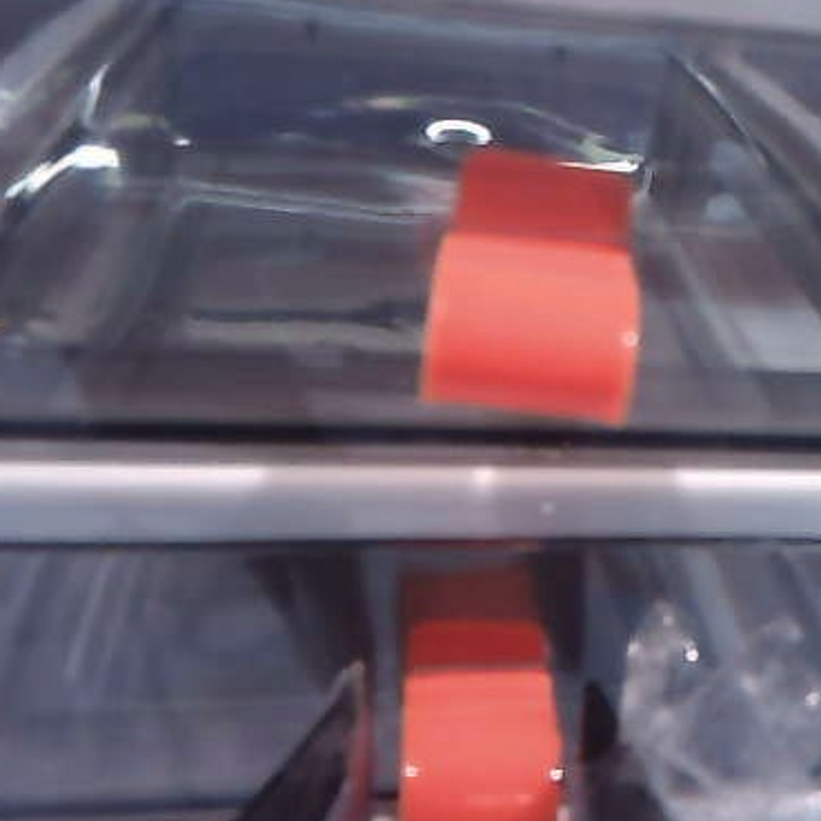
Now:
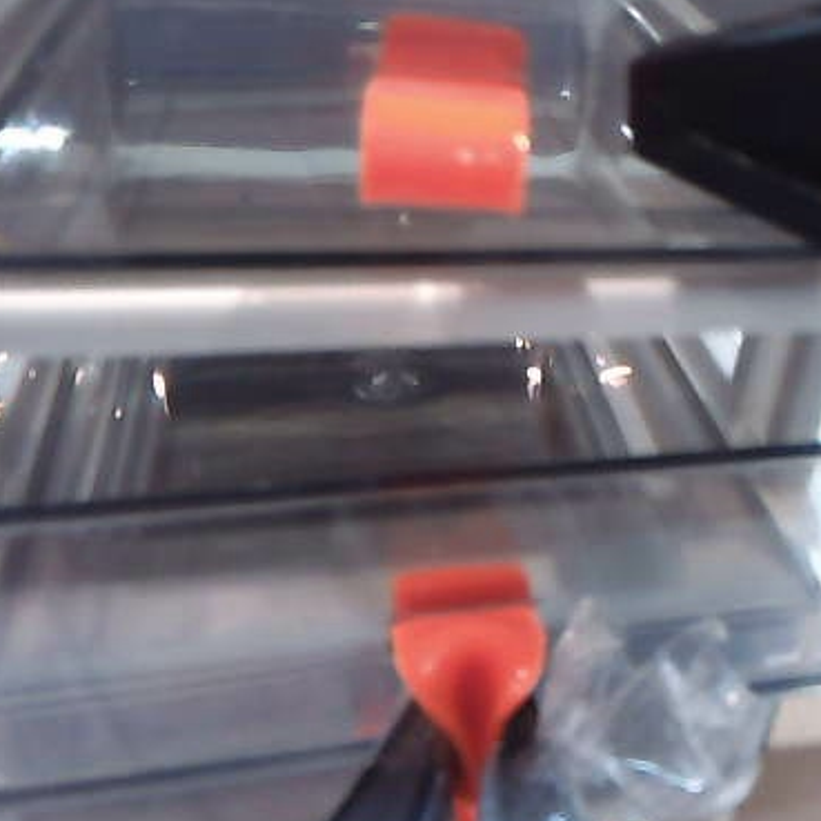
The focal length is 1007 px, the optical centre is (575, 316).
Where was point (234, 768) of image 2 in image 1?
out of view
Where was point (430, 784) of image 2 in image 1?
on the gripper
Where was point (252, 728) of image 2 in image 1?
out of view
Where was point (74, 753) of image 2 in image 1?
out of view
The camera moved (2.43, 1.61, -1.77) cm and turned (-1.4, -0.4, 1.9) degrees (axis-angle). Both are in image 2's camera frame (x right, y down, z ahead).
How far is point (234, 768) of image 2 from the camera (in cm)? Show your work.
Match in image 1: out of view, so can't triangulate
Estimated depth ≈ 11.3 cm
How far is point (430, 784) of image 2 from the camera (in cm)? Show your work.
Match in image 1: it moves with the camera, so can't triangulate
Estimated depth ≈ 8.1 cm
